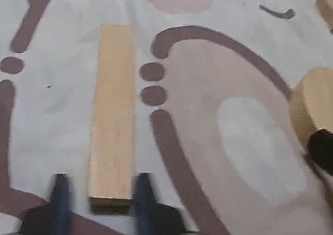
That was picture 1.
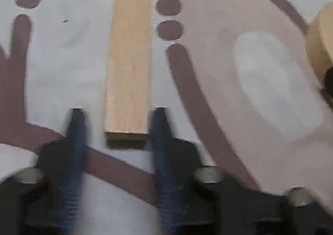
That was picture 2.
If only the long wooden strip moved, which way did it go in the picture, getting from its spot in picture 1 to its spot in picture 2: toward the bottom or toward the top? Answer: toward the top
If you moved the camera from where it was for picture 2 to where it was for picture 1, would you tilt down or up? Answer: up
